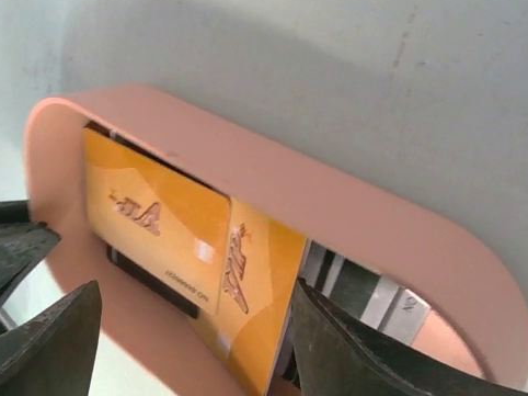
[request] Explaining to a person looking back at the camera: is the whitish striped card at (x=377, y=298) on their left or right relative to the yellow cards at (x=169, y=222)?
[reply] Left
[request] Rotate the picture 270 degrees clockwise. Does the yellow cards at (x=169, y=222) end up above or below the whitish striped card at (x=377, y=298)?
[reply] Below
